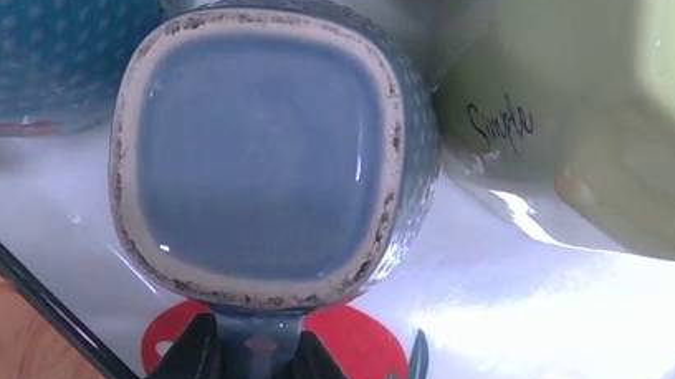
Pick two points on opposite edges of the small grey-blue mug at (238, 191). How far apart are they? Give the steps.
Physical size: about 4.8 cm
Edges: (114, 112), (376, 280)
Size in the image = sqrt((376 - 114)^2 + (280 - 112)^2) = 311 px
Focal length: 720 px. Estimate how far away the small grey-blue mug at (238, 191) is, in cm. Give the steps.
Depth = focal length * physical size / size in the image = 720 * 4.8 / 311 = 11.1 cm
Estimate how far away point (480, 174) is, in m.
0.151
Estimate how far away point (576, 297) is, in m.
0.185
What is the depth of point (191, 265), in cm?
11.1
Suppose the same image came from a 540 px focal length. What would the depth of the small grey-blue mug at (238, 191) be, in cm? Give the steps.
Depth = focal length * physical size / size in the image = 540 * 4.8 / 311 = 8.3 cm
